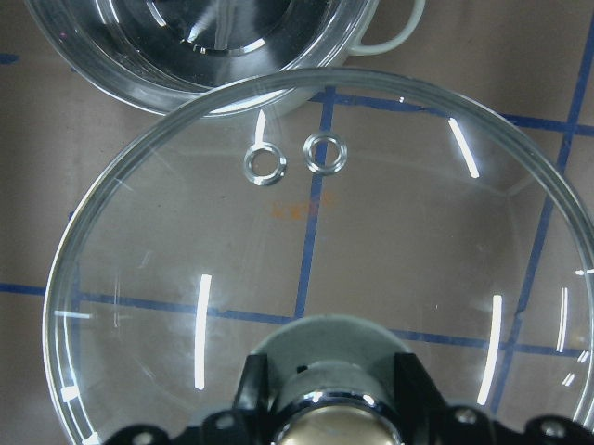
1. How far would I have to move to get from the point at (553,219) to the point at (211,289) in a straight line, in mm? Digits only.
354
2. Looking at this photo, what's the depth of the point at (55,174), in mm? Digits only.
434
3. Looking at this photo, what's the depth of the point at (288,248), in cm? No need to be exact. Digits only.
43
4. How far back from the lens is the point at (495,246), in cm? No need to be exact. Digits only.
44
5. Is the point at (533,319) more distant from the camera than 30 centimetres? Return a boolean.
True
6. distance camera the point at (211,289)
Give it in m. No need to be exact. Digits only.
0.43
